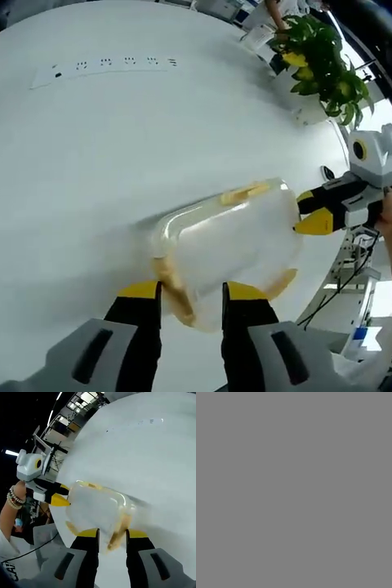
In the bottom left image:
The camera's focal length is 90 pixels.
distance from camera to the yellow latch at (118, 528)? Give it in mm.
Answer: 106 millimeters
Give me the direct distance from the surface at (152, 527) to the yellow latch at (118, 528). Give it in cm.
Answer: 8.0 centimeters
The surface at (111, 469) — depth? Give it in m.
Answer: 0.248 meters
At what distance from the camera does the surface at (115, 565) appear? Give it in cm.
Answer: 15.3 centimeters
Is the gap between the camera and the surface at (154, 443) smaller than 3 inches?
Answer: No
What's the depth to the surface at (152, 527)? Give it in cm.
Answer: 12.9 centimeters
